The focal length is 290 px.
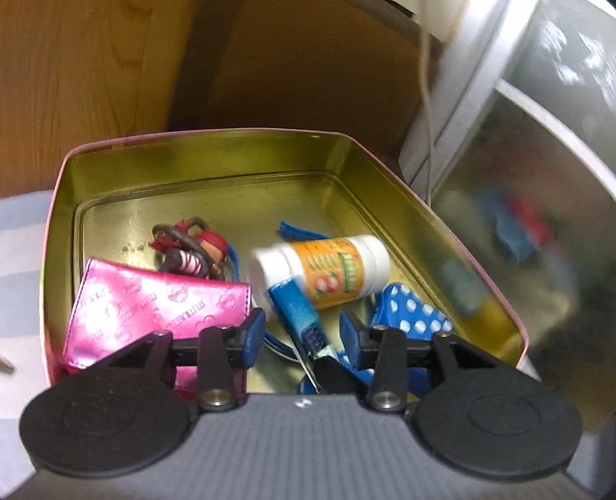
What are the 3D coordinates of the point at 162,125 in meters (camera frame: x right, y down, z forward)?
(-0.150, -0.133, 0.265)

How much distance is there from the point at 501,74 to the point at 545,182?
189 millimetres

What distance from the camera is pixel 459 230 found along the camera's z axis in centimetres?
47.0

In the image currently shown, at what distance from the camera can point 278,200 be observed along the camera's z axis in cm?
30.2

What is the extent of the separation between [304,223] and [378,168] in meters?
0.099

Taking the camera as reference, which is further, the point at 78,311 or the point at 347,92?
the point at 347,92

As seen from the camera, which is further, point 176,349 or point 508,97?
point 508,97

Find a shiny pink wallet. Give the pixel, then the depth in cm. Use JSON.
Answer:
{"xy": [153, 303], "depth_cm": 13.2}

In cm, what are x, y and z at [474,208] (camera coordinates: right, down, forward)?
(29.6, -7.2, 43.7)

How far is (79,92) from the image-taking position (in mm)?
185

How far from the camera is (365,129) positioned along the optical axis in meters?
0.402

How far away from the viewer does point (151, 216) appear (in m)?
0.229

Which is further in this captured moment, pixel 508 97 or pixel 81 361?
pixel 508 97

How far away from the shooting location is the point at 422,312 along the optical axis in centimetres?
22.5

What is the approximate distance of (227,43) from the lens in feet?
0.724

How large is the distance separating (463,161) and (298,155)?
311mm

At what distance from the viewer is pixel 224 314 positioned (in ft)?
0.453

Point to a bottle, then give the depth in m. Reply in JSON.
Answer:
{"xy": [323, 269], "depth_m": 0.190}

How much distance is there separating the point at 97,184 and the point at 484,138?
1.741 ft

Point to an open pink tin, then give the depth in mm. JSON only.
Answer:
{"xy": [61, 185], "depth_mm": 149}

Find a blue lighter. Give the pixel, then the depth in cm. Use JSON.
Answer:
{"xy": [298, 314], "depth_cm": 15.3}
